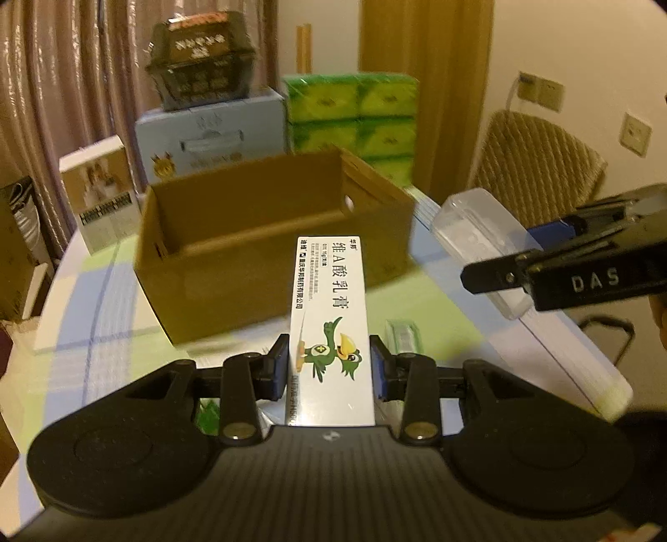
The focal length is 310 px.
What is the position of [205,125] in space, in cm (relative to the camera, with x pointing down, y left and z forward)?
(-25.1, 22.4, 48.0)

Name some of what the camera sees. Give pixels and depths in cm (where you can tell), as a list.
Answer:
- light blue carton [212,133]: 49.3 cm
- open cardboard box [266,246]: 31.8 cm
- checked tablecloth [99,300]: 39.7 cm
- wicker chair [537,162]: 74.0 cm
- clear tray [483,246]
- dark container [199,58]: 39.9 cm

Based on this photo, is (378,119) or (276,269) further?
(378,119)

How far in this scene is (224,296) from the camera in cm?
33.3

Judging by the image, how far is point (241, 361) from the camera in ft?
0.298

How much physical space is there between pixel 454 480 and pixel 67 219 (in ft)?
6.131

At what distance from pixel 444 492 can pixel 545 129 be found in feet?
3.253

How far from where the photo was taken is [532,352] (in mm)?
339

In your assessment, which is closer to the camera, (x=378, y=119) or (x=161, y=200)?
(x=161, y=200)

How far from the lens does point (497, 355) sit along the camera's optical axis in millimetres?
342

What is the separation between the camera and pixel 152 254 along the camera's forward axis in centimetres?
33.8

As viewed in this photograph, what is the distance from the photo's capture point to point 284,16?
100.7 cm

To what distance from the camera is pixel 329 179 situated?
0.545 m

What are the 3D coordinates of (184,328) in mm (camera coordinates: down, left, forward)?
(73, 175, 337)

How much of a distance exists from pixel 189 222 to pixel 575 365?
62.9 centimetres

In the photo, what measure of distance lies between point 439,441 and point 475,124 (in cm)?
117.8

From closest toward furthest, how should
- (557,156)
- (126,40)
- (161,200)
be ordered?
(161,200), (557,156), (126,40)

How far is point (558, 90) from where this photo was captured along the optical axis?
622 mm
